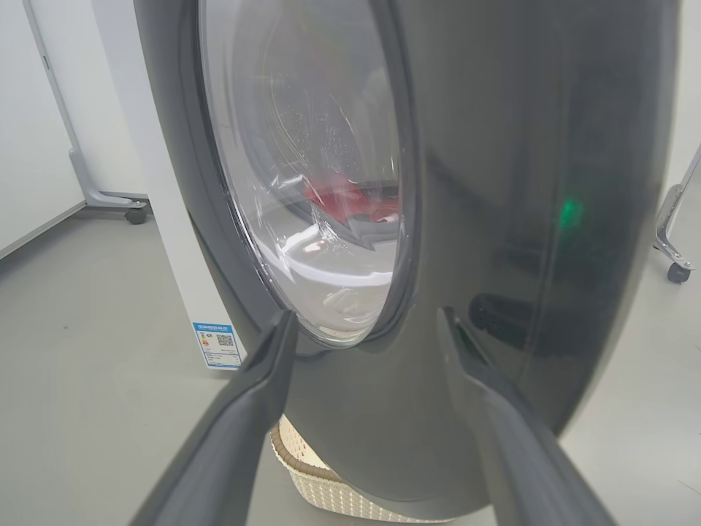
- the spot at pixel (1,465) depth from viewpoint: 49 cm
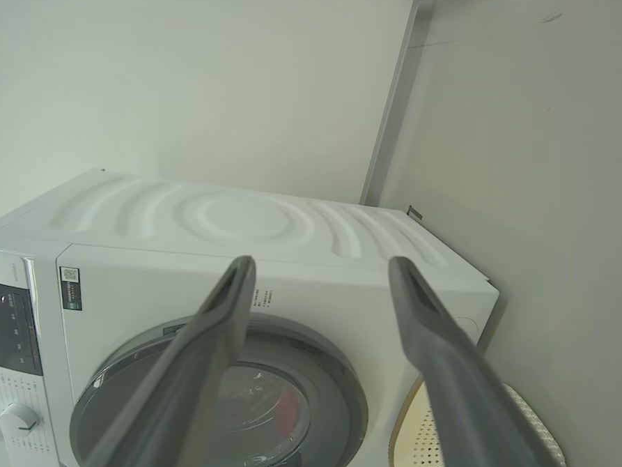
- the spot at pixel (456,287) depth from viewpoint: 56 cm
